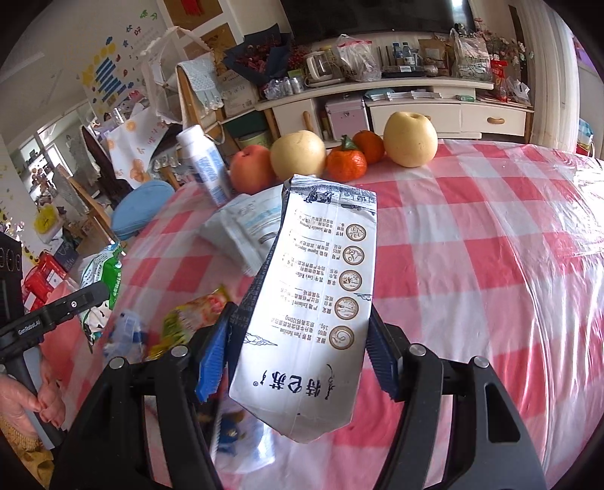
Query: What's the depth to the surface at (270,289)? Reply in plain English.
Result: I'd say 9.8 centimeters.
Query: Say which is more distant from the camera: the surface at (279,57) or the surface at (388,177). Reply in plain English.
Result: I think the surface at (279,57).
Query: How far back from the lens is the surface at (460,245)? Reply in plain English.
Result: It's about 17.8 centimeters away.
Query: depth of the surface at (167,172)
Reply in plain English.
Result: Somewhere near 133.8 centimeters.
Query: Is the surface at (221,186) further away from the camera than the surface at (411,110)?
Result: No
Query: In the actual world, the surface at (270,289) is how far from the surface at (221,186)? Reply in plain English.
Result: Looks like 29.6 centimeters.
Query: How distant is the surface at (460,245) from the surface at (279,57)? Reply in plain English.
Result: They're about 140.7 centimeters apart.
